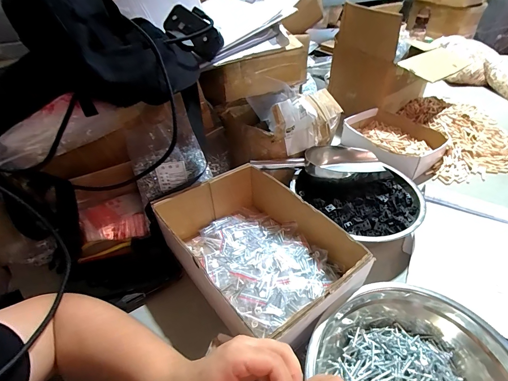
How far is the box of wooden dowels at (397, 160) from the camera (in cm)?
75.9
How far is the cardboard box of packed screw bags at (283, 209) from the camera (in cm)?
44.8
